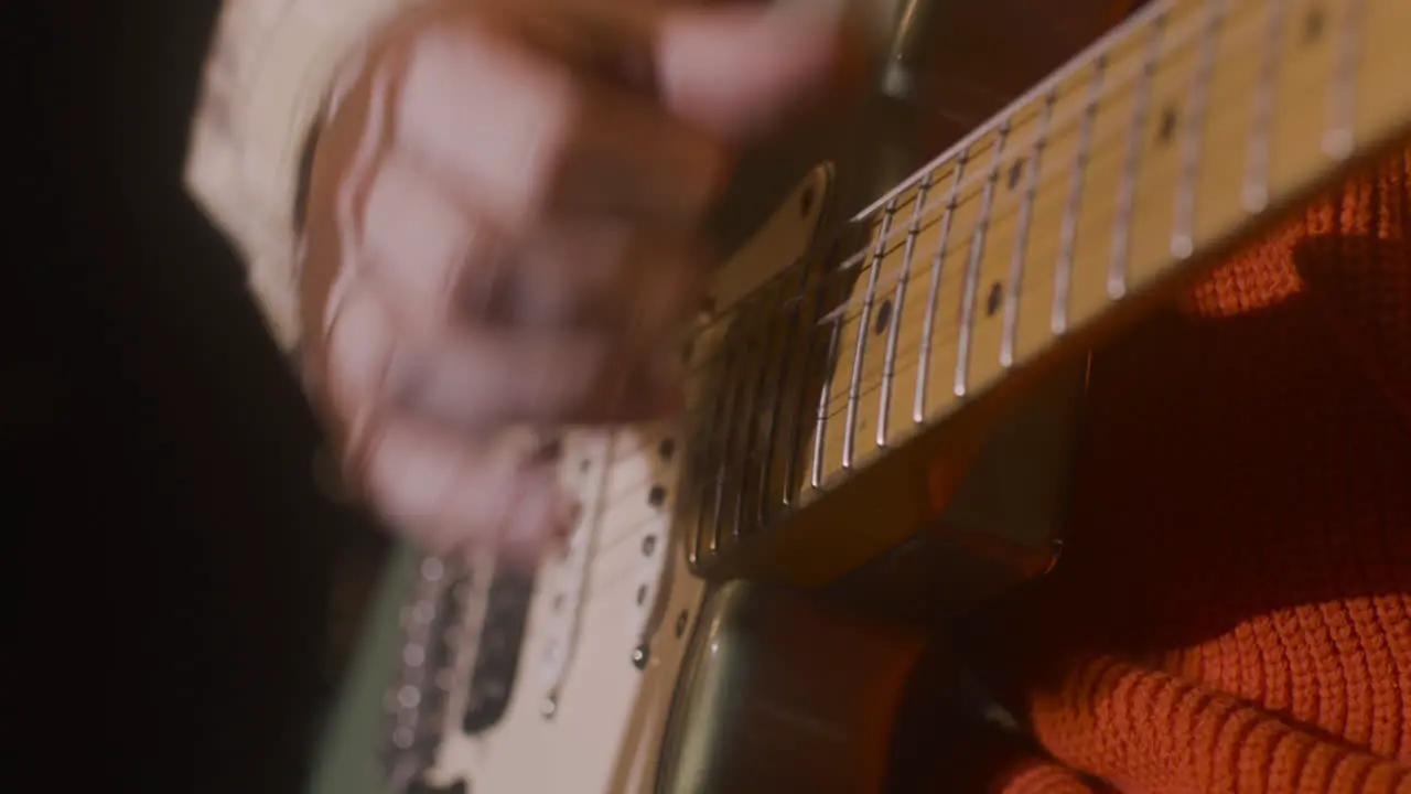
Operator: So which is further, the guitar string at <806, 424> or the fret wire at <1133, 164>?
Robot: The guitar string
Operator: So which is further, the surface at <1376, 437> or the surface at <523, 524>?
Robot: The surface at <523, 524>
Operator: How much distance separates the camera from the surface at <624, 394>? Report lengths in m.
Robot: Roughly 0.457 m
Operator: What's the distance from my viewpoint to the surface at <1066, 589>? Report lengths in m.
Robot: Roughly 0.439 m
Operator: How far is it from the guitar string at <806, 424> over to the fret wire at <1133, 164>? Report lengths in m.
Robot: Roughly 0.109 m
